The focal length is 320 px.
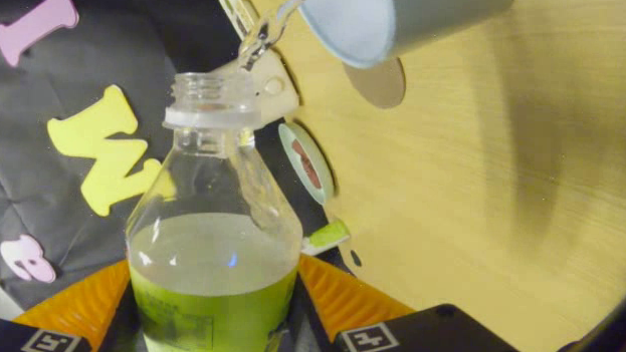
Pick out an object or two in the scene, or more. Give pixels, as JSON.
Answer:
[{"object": "small round disc", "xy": [305, 161]}, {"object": "thin clear stream", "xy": [279, 21]}, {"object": "bench", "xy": [508, 173]}]

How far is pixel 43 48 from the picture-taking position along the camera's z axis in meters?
0.562

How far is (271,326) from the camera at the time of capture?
0.113 meters

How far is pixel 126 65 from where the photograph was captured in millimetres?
662

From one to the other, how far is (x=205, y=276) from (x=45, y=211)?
1023 millimetres

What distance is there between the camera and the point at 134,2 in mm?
594

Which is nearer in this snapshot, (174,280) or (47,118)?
(174,280)

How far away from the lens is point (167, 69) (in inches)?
27.55

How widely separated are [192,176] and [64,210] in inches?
38.68

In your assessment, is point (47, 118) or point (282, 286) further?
point (47, 118)

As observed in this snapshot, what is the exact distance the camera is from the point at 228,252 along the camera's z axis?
3.74 inches

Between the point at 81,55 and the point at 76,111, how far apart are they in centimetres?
18.0

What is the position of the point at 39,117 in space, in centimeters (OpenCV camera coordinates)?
(-73.9, -15.8, 64.2)

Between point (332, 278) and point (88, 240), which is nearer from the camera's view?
point (332, 278)

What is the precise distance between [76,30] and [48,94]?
0.225 m

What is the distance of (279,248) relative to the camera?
104mm

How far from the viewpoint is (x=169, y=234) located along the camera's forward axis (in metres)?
0.092

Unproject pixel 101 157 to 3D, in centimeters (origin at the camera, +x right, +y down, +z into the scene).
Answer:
(-57.1, -4.0, 75.3)
